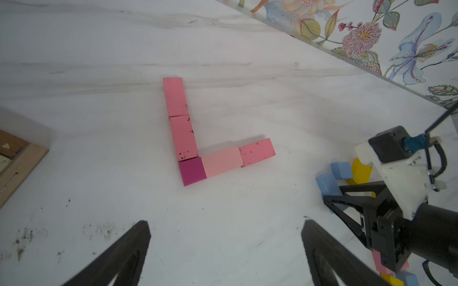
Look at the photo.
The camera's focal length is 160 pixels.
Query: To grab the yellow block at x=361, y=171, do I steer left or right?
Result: Right
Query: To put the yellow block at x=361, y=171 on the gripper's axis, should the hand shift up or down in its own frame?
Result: Down
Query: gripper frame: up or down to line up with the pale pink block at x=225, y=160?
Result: Down
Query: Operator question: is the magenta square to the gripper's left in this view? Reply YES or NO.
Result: YES
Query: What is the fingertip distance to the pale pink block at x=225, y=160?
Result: 14.0 centimeters
